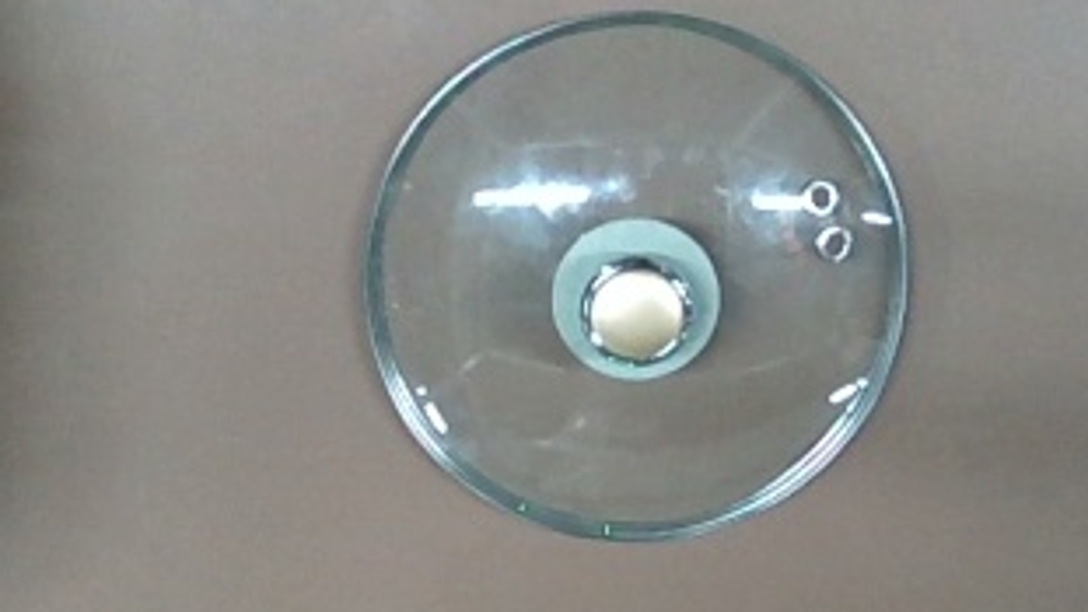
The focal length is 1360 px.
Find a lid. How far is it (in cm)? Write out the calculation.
Pixel: (641, 246)
Edge pixels: (365, 276), (904, 276)
Size in the image = 904 - 365 = 539 px
Physical size ≈ 24.0 cm
Depth = focal length × physical size / size in the image = 1360 × 24.0 / 539 = 60.6 cm
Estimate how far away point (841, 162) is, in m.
0.591
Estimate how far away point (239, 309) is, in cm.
62.6
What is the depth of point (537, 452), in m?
0.631
